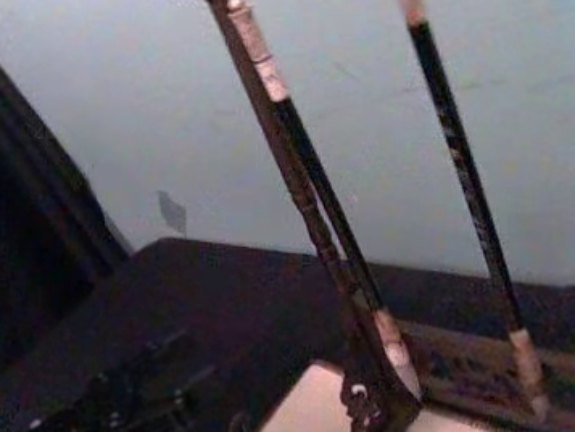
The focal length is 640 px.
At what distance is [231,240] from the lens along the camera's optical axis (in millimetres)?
807

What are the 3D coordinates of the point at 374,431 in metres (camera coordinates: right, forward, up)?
(0.059, 0.427, -0.146)

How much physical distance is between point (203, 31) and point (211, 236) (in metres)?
0.313

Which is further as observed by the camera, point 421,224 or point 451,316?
point 421,224

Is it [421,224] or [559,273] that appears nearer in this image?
[559,273]

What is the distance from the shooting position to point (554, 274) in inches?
20.29

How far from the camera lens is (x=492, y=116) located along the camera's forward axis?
46.1cm

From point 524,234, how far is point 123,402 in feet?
1.075

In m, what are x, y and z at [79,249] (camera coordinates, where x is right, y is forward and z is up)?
(-0.328, 0.976, -0.051)

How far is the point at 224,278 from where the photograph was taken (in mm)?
736

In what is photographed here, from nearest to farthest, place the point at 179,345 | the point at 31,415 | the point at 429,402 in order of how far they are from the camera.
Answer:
1. the point at 179,345
2. the point at 429,402
3. the point at 31,415

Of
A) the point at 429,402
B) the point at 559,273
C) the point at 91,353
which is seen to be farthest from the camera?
the point at 91,353

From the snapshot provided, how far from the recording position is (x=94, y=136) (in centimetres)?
84.8

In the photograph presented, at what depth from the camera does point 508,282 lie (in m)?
0.291

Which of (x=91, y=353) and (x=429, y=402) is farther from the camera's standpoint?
(x=91, y=353)

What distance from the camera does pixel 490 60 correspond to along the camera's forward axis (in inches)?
17.13

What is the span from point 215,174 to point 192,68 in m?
0.142

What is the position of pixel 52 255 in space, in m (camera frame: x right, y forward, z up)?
(-0.370, 0.967, -0.061)

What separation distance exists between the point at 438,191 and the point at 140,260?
0.487m

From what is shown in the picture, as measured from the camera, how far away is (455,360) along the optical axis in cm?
37.0

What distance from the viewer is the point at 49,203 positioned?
939 millimetres

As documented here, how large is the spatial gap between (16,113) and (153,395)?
0.658 m

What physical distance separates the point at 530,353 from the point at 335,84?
0.291 metres
